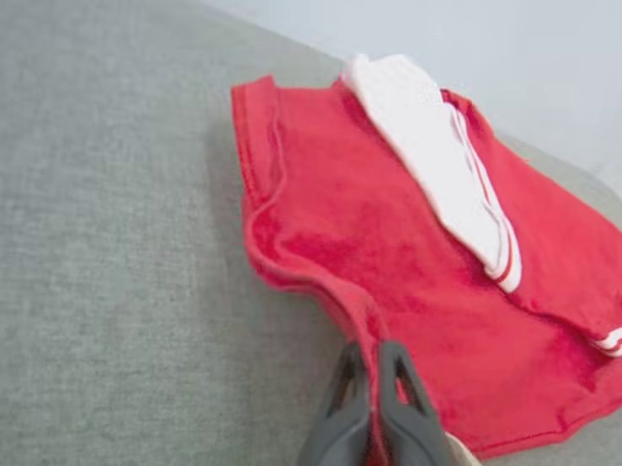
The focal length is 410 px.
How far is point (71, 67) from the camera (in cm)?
16.6
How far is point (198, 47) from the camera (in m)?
0.22
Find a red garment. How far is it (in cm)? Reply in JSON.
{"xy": [348, 242], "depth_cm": 15.9}
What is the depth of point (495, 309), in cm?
19.4
